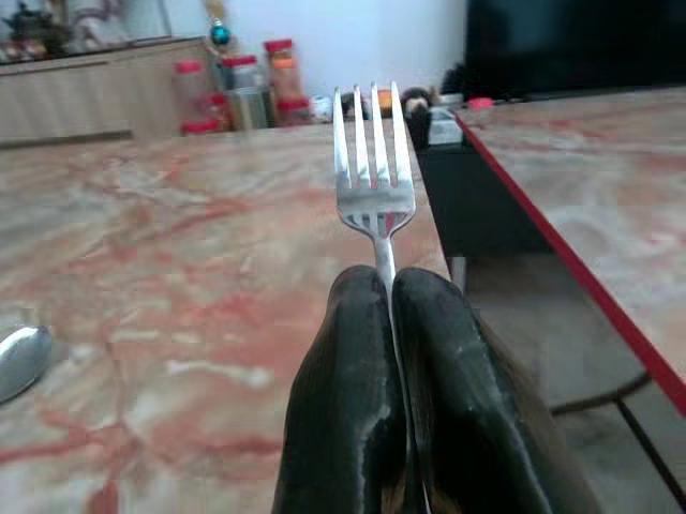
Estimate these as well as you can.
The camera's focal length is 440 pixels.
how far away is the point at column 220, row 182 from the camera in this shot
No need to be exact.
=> 596 mm
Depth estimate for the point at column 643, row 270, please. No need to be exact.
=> 309 mm
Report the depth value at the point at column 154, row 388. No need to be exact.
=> 257 mm
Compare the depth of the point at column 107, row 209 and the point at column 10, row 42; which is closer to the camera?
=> The point at column 107, row 209
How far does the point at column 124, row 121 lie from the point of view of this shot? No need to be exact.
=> 1012 mm
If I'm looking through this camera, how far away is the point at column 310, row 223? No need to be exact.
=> 444 mm
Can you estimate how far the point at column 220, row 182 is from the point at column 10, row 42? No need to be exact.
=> 845 mm
